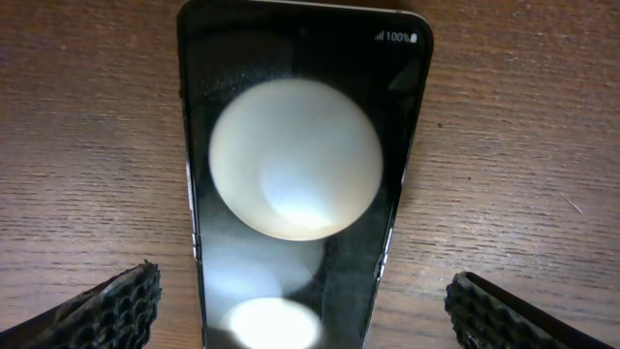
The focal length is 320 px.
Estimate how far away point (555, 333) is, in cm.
6.1
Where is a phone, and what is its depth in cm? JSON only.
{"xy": [304, 72], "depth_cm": 9.1}
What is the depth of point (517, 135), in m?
0.103
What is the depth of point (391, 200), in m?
0.109
